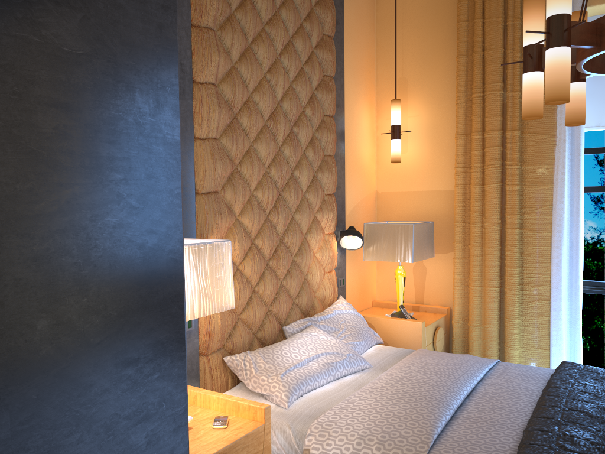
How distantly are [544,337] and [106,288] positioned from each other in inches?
151

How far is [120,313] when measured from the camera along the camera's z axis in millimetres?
960

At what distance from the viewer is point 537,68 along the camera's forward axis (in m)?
2.29

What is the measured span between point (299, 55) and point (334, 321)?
1846 millimetres

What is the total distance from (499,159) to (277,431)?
271cm

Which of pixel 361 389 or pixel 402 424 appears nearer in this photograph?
pixel 402 424

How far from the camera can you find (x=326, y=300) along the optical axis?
3.93 meters

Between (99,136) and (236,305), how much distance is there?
2.21m

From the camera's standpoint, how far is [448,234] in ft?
14.7

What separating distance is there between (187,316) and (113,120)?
121 centimetres

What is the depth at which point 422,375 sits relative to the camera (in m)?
2.92

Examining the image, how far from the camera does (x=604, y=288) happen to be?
13.5ft

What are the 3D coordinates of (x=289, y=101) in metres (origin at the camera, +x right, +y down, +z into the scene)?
(-0.08, -0.89, 3.44)

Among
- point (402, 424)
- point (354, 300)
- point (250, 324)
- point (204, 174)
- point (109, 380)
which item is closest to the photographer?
point (109, 380)

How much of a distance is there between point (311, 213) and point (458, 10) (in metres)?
2.06

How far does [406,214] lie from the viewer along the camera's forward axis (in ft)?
15.4

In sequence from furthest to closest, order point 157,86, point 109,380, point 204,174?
1. point 204,174
2. point 157,86
3. point 109,380

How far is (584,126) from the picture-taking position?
3838 millimetres

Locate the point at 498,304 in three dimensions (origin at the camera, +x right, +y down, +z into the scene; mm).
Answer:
(1538, 524, 4113)

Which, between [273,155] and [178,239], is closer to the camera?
[178,239]

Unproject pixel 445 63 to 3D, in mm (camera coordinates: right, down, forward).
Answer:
(1204, -1471, 4420)

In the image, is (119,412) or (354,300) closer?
(119,412)

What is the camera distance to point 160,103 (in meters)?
1.03
